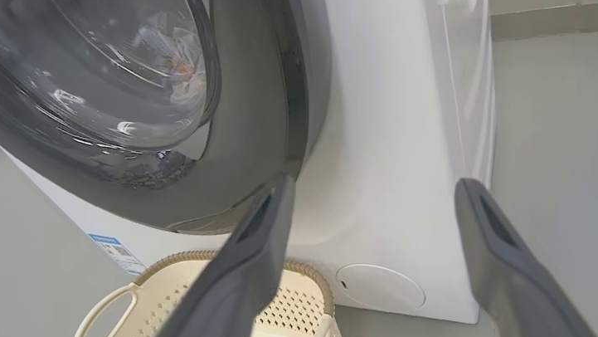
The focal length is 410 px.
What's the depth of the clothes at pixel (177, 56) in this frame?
16.4 inches
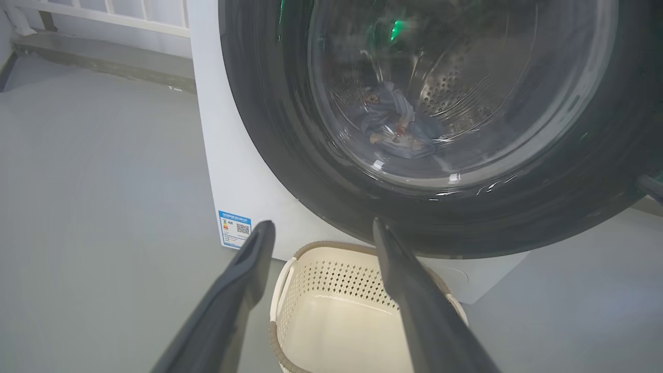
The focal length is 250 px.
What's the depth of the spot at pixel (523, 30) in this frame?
10.1 inches
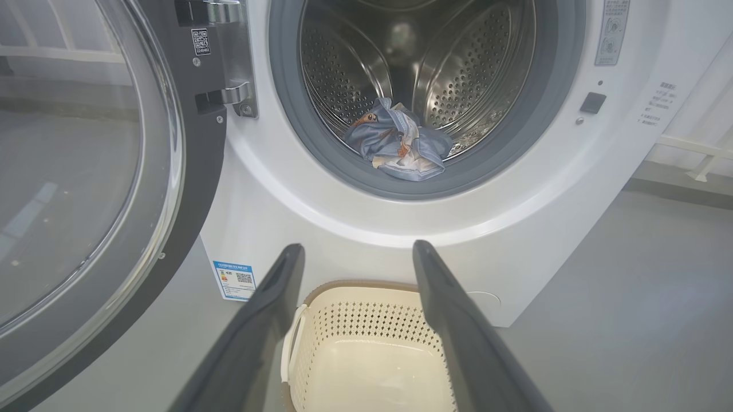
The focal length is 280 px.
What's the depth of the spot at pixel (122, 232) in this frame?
8.3 inches
